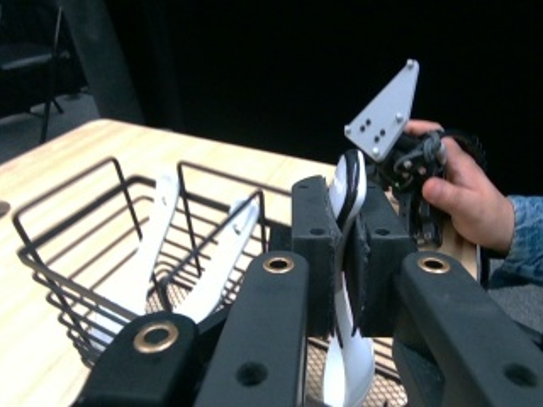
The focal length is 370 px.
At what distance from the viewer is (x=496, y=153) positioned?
2.825 feet

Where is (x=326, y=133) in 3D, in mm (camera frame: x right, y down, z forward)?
(168, -212, 1098)

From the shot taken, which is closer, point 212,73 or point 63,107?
point 212,73

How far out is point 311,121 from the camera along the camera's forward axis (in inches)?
43.59

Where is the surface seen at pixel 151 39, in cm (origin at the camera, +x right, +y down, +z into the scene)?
(-41.3, -57.0, 130.8)

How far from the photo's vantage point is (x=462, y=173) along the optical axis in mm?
317

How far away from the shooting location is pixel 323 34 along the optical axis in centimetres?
94.6

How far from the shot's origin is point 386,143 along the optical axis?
0.28 metres

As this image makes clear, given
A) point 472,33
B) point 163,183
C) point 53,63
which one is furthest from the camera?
point 53,63

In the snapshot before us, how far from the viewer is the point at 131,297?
0.22 m

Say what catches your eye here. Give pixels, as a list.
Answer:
- basket (72,246)

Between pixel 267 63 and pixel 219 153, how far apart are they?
2.153ft

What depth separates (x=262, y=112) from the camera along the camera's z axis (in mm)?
1196

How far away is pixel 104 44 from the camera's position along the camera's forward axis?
4.368 feet

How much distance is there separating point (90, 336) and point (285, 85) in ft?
3.22

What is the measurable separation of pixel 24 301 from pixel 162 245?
185mm

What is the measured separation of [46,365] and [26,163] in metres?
0.34

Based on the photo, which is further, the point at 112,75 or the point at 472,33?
the point at 112,75
